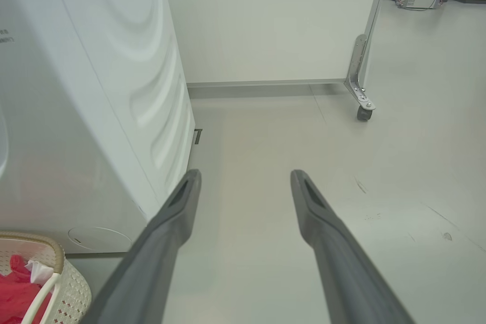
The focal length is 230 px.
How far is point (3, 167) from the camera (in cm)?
29.1
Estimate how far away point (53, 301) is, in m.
0.32
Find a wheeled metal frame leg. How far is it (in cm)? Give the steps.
Location: (366, 105)
Opposite edges: (354, 46), (362, 120)
Apparent size = sqrt((362 - 354)**2 + (120 - 46)**2) = 74 px
Real size ~ 26.6 cm
Depth = focal length * real size / apparent size = 230 * 26.6 / 74 = 82.7 cm
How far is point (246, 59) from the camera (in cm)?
83.5
